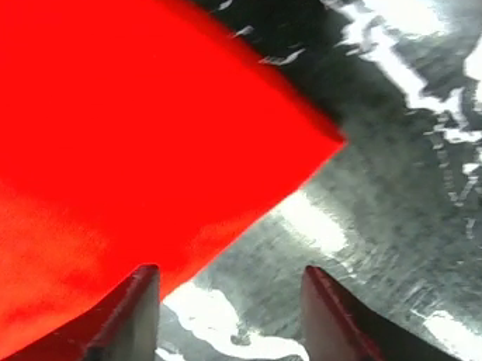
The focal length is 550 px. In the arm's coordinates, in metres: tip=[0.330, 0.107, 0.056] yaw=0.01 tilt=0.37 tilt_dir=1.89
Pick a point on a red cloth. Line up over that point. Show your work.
Red cloth: at (20, 125)
Going straight down, the gripper lands at: (247, 199)
Offset right in the image ≈ -0.076 m
Offset up in the image ≈ 0.026 m
Image right, in the arm's axes = (cos(yaw), sin(yaw)) = (cos(0.01), sin(0.01)) = (1.000, 0.010)
Image up, in the arm's axes = (-sin(yaw), cos(yaw)) = (-0.010, 1.000)
Move = offset right * image right + offset up * image up = -0.076 * (1.000, 0.010) + 0.026 * (-0.010, 1.000) = (-0.076, 0.025) m
New position = tip + move = (0.330, 0.107) + (-0.076, 0.025) = (0.254, 0.132) m
Distance to move = sqrt((-0.076)^2 + 0.025^2) = 0.080 m
Lined up before moving (within 0.02 m)? 0.080 >= 0.02, so no
